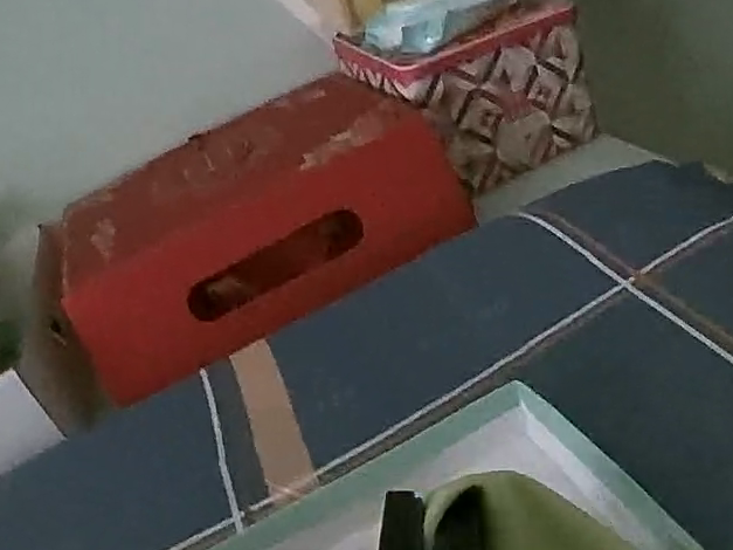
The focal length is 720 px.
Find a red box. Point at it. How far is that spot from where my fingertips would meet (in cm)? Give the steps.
Where the fingertips would meet: pixel (422, 521), depth ≈ 12.9 cm
Red box: pixel (330, 186), depth ≈ 57.3 cm
Ahead = object depth − fingertip depth = 57.3 − 12.9 = 44.4 cm
Right of the fingertips ≈ -7.1 cm
Down from the fingertips ≈ -14.6 cm
Distance = √(ahead² + right² + down²) = √(44.4² + (-7.1)² + (-14.6)²) = 47.3 cm
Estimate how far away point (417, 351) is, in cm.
40.8
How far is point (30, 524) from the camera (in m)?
0.39
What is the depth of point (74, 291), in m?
0.52
